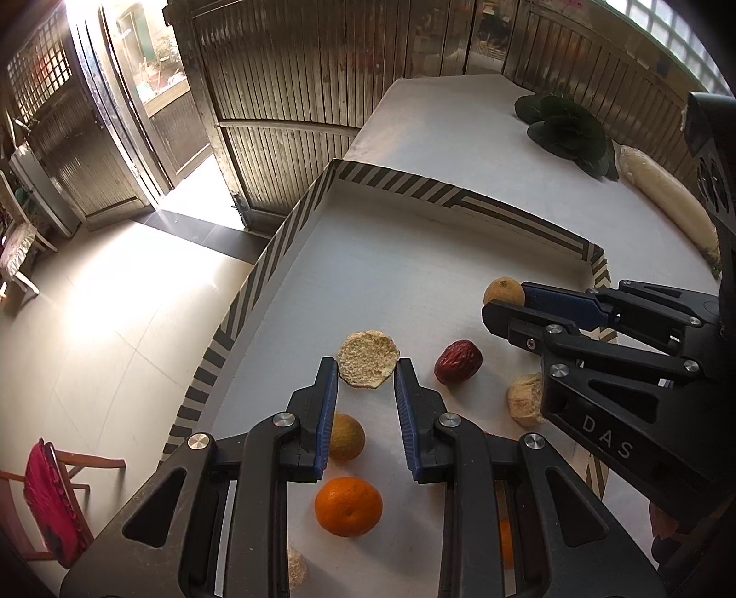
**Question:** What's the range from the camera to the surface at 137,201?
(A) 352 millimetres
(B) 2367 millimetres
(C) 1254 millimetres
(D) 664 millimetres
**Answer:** C

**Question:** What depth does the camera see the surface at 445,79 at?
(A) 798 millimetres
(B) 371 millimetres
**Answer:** B

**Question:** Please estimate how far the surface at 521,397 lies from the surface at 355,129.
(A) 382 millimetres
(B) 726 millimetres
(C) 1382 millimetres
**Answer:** B

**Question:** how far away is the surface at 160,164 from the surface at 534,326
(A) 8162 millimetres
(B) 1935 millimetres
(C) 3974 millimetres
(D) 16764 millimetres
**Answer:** B

